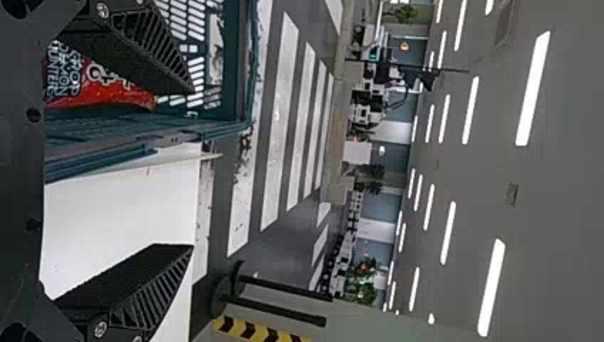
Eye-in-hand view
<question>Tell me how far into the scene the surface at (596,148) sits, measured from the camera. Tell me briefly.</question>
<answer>Around 2.37 m.</answer>
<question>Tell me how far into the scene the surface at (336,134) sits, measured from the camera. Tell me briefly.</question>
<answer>Around 7.19 m.</answer>
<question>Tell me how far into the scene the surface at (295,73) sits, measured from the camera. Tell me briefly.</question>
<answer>Around 3.63 m.</answer>
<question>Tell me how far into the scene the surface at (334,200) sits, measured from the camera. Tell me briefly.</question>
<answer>Around 6.77 m.</answer>
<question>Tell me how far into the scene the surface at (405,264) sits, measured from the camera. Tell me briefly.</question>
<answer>Around 10.46 m.</answer>
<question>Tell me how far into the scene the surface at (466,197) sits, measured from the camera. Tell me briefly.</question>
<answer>Around 5.29 m.</answer>
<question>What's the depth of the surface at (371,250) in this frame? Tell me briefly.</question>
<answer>Its depth is about 14.21 m.</answer>
